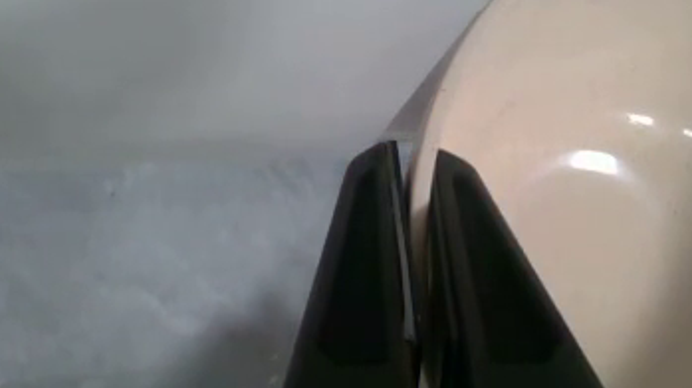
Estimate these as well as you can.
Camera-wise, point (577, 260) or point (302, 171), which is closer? point (577, 260)
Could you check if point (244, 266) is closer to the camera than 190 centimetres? yep
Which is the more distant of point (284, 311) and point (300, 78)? point (284, 311)
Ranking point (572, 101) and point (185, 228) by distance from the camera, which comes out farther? point (185, 228)
